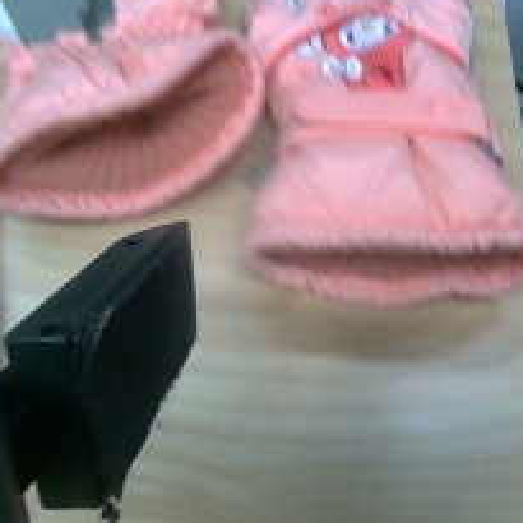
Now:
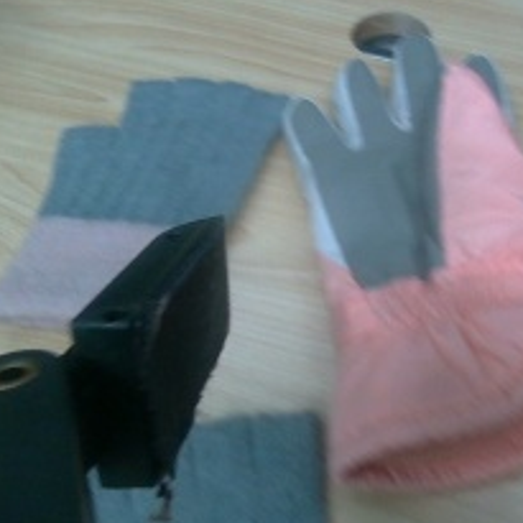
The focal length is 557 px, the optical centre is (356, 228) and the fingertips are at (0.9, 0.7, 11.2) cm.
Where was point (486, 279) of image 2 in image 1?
[149, 27]
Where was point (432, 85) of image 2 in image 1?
out of view
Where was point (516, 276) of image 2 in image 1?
[181, 26]
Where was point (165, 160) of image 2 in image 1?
out of view
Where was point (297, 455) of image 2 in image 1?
out of view
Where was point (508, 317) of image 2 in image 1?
[162, 45]
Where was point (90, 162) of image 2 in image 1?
out of view
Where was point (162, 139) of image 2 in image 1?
out of view
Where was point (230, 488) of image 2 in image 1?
out of view
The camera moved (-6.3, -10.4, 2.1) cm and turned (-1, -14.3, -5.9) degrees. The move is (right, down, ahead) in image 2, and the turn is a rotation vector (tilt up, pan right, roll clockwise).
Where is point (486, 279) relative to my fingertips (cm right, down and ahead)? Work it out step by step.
Same point in image 1: (149, 27)
Lens distortion: small
Corrected for the turn = (149, 27) rotated by (1, 14.3, 5.9) degrees = (316, 15)
Disparity in y = 15 - 279 = -264 px
Pixels from centre = 15 - 228 = -213 px
Depth = (focal length × move down - pixels from centre × move ahead) / disparity = (557 × (-10.4) - (-213) × 2.1) / (-264) = (-5792.8 - (-447.3)) / (-264) = -5345.5 / (-264) = 20.2 cm
Right of the camera = (x - centre x) × depth / focal length = (486 - 356) × 20.2 / 557 = 4.7 cm
Down from the camera = (y - centre y) × depth / focal length = (279 - 228) × 20.2 / 557 = 1.8 cm
Offset = (right, down, depth) - fingertips = (4.7, 1.8, 20.2) - (0.9, 0.7, 11.2) = (3.8, 1.1, 9.0) cm
Would closing now pinch that exact spot? no
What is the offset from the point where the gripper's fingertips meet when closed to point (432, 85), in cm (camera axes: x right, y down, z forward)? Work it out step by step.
Same point in image 1: out of view, so can't triangulate
Depth ≈ 27.2 cm
Right of the camera = (x - centre x) × depth / focal length = (432 - 356) × 27.2 / 557 = 3.7 cm
Down from the camera = (y - centre y) × depth / focal length = (85 - 228) × 27.2 / 557 = -7.0 cm
Offset = (right, down, depth) - fingertips = (3.7, -7.0, 27.2) - (0.9, 0.7, 11.2) = (2.8, -7.7, 16.0) cm
Would closing now pinch that exact spot? no
